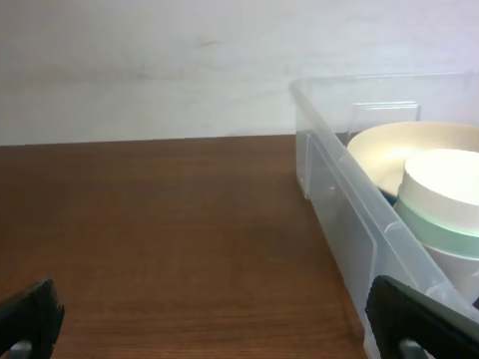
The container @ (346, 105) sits 41.7 centimetres from the gripper's fingertips.
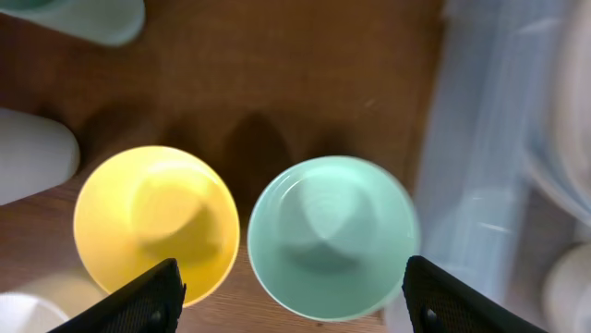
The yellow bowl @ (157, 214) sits 20.0 centimetres from the gripper's fingertips.
